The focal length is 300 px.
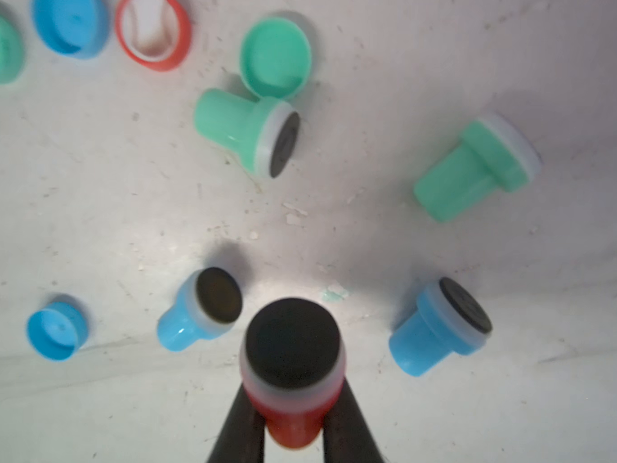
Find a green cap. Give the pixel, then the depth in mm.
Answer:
(275, 57), 110 mm

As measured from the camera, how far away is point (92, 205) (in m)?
0.13

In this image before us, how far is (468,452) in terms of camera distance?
160 millimetres

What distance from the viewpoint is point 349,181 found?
0.411 ft

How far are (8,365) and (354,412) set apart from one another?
0.19 m

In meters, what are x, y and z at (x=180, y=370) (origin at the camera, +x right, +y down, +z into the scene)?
(-0.065, 0.065, 0.154)

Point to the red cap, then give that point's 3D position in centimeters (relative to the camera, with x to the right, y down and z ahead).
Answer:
[154, 27], at (-5.8, -7.1, 10.5)

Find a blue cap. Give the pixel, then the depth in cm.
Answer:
(70, 15), 10.8 cm

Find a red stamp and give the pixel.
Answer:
(292, 369)

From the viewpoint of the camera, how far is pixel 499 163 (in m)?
0.10

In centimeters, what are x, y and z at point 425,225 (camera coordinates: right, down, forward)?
(4.8, -0.3, 13.0)

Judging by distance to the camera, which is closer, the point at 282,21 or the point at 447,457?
the point at 282,21

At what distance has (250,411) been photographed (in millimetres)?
76

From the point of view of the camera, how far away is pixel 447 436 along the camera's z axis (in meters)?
0.16

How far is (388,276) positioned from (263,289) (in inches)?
2.21

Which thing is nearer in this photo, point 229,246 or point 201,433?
point 229,246

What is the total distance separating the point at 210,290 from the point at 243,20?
100mm

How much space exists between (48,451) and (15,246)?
0.380ft

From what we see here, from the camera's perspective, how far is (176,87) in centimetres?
11.7

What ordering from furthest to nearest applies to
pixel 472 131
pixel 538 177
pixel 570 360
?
pixel 570 360, pixel 538 177, pixel 472 131

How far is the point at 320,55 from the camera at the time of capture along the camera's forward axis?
113mm
